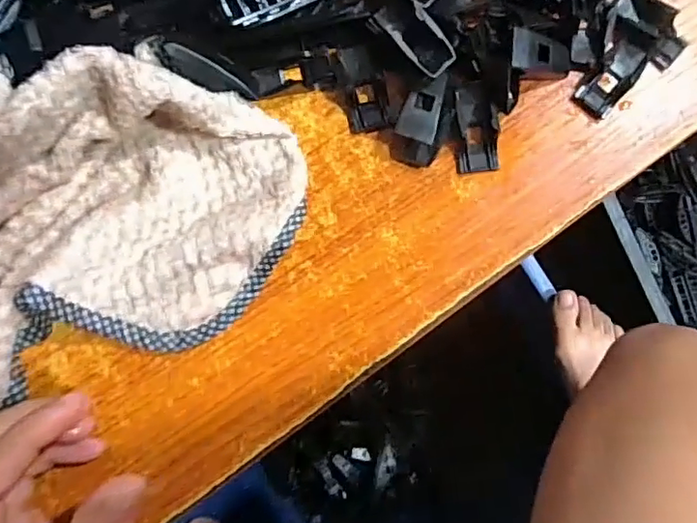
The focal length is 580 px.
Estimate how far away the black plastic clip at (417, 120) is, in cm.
25.9
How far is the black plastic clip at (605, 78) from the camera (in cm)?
28.0
